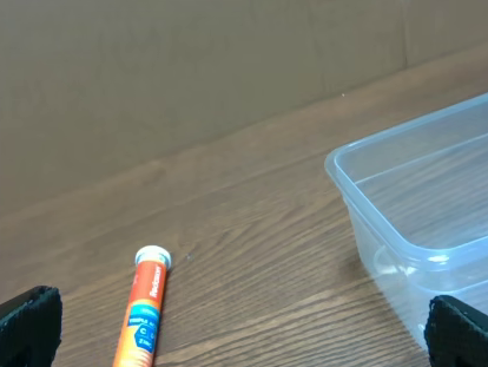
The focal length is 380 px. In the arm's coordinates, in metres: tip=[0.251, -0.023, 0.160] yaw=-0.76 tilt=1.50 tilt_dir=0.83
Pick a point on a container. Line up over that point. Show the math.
Container: at (479, 188)
Where the gripper would land: below the picture
Gap right in the picture ≈ 0.175 m
Gap up in the picture ≈ 0.224 m
Picture right, in the arm's axes = (cos(yaw), sin(yaw)) = (cos(-0.76), sin(-0.76)) = (0.725, -0.689)
Picture up, in the arm's axes = (-sin(yaw), cos(yaw)) = (0.689, 0.725)
Move = gap right × picture right + gap up × picture up = 0.175 × (0.725, -0.689) + 0.224 × (0.689, 0.725) = (0.281, 0.042) m
New position = tip + move = (0.251, -0.023) + (0.281, 0.042) = (0.532, 0.019) m
Distance to move = √(0.281² + 0.042²) = 0.284 m
Lined up before moving (within 0.02 m)? 0.284 ≥ 0.02, so no
